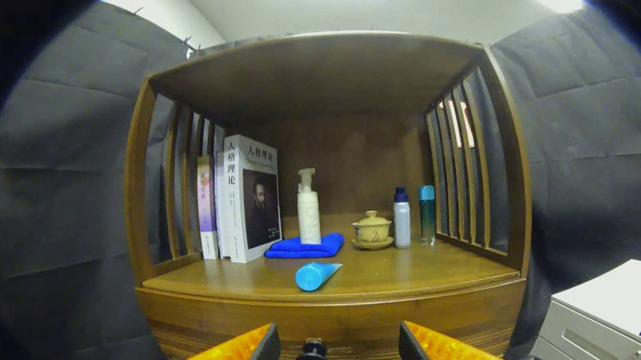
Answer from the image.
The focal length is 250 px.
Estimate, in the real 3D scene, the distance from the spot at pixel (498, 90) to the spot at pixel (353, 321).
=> 38.5 centimetres
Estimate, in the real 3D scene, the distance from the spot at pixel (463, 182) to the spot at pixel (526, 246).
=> 24.0 centimetres
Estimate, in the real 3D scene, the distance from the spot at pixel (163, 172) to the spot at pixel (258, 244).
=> 79.9 centimetres
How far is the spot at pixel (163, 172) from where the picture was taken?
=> 97.0 centimetres
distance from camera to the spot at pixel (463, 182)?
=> 43.8 centimetres
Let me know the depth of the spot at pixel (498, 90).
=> 25.2 centimetres
